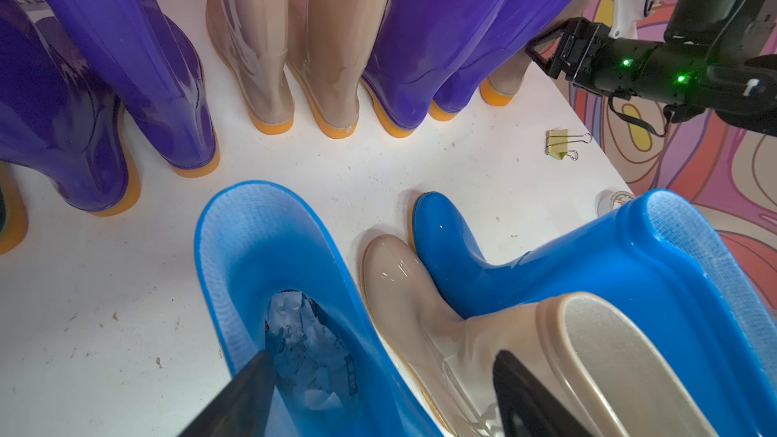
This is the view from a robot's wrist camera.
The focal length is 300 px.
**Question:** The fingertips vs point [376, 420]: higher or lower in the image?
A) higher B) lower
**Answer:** A) higher

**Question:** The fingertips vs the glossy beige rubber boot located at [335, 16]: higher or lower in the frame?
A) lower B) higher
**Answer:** A) lower

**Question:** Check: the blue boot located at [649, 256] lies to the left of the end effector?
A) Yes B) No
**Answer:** B) No

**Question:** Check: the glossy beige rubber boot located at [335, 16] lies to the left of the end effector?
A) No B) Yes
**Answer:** B) Yes

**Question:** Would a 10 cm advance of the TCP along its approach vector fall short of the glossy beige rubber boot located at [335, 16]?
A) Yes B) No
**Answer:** A) Yes

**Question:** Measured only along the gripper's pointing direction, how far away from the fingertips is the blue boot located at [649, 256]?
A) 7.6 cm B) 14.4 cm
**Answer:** A) 7.6 cm

